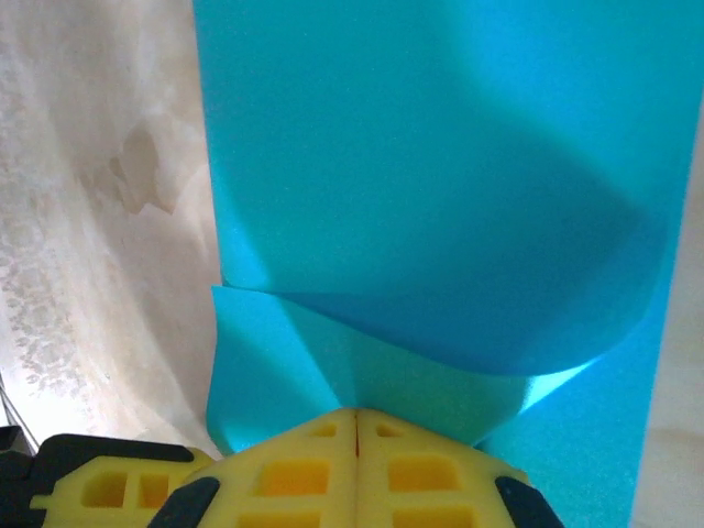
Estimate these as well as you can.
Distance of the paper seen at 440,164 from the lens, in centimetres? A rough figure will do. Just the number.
7
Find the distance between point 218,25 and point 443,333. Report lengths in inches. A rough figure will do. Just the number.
3
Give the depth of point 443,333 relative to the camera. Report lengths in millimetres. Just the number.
74
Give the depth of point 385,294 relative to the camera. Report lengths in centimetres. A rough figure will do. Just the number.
8
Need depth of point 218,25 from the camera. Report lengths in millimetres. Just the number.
97
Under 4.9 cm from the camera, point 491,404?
No.
